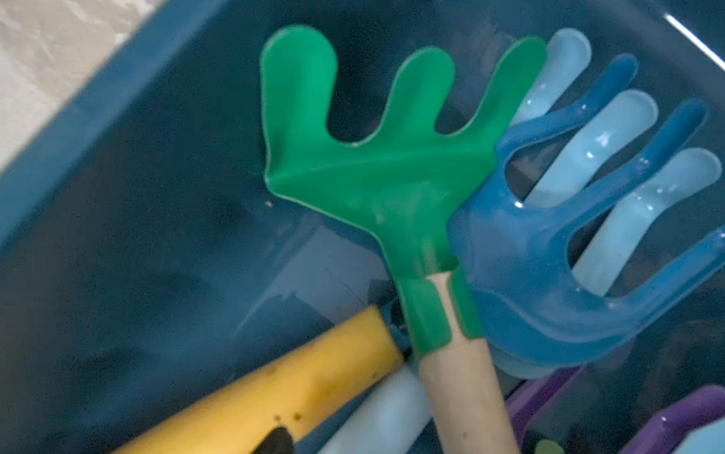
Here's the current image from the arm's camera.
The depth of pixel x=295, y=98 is 9.4 centimeters.
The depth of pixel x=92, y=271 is 8.7 centimeters.
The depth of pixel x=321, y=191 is 10.3 centimeters.
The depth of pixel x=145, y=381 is 12.5 centimeters.
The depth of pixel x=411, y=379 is 11.7 centimeters.
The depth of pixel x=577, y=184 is 13.2 centimeters.
